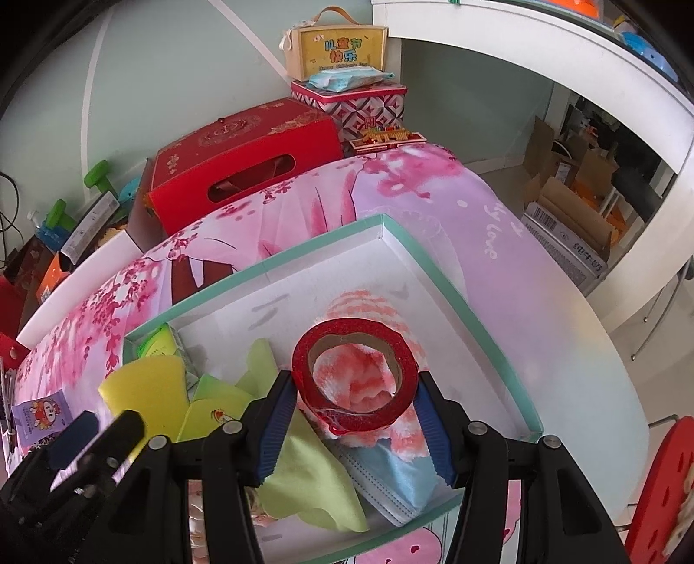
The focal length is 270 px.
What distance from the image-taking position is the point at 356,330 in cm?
12.4

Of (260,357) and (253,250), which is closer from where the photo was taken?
(260,357)

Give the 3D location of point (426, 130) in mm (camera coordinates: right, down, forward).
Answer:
(267, -629, 777)

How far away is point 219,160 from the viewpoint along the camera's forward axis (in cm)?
33.5

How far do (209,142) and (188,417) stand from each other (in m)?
0.470

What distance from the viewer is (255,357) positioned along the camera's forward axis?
0.194 metres

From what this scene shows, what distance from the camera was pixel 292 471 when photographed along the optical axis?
127 mm

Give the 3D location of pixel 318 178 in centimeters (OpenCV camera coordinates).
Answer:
(-4.4, -17.1, 32.6)

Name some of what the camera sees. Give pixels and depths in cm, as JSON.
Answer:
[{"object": "red glitter tape roll", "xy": [355, 375], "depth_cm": 14.1}, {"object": "green tissue pack", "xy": [217, 401], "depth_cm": 14.5}]

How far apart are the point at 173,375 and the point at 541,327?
31.2cm

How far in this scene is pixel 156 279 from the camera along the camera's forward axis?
0.263 meters

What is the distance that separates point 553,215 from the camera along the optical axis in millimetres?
353

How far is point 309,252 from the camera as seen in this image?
0.790 feet

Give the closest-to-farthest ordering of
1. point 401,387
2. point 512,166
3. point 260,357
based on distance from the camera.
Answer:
1. point 401,387
2. point 260,357
3. point 512,166

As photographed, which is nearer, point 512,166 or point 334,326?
point 334,326

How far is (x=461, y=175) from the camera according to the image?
1.027 ft

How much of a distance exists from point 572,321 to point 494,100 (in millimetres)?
1097

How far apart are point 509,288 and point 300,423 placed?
0.720 feet
